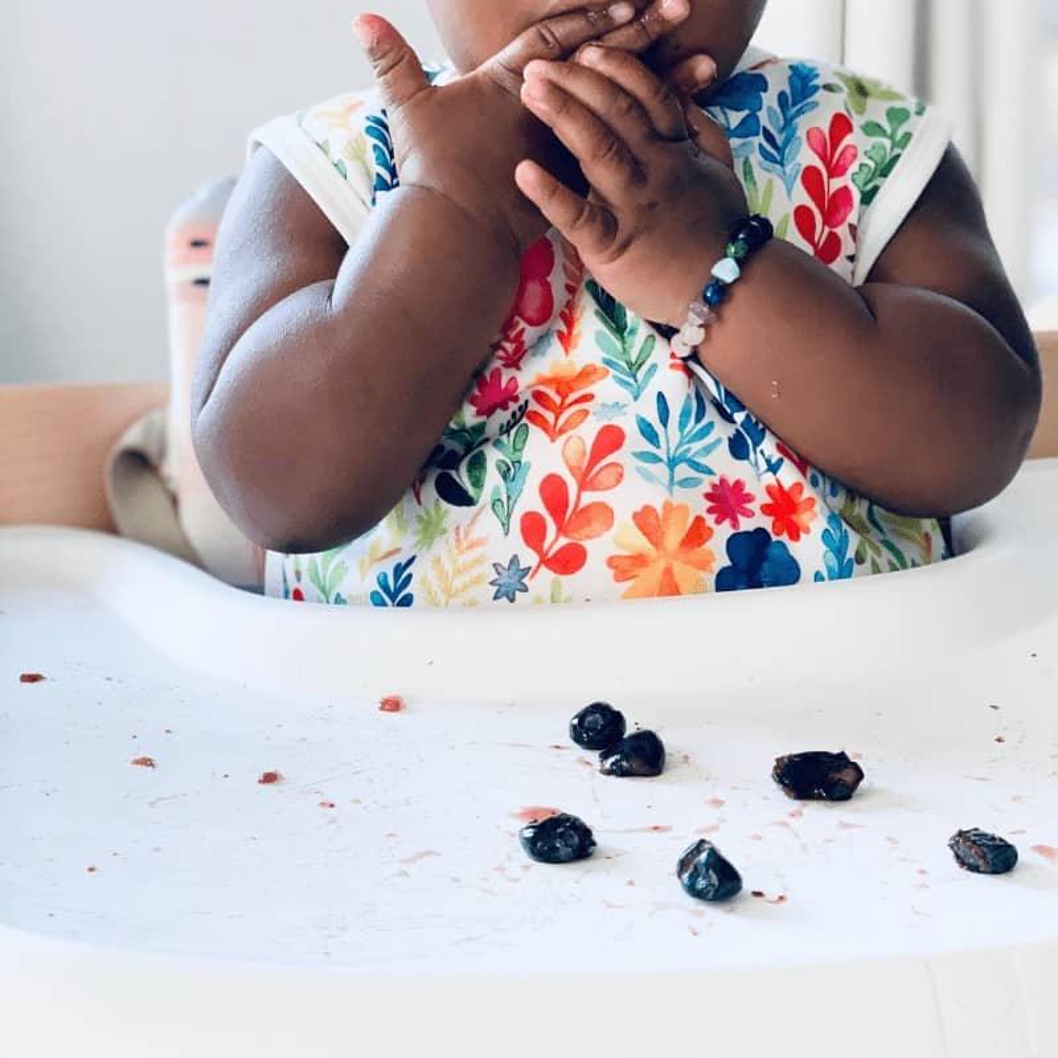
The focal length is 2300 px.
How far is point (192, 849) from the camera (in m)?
0.483
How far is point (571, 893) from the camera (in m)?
0.461
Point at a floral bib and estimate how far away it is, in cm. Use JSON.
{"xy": [620, 398], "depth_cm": 65.2}
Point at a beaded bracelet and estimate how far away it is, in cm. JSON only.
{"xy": [721, 282], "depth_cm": 60.5}
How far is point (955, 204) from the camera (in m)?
0.678
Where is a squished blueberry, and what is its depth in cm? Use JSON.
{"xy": [817, 776], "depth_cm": 50.1}
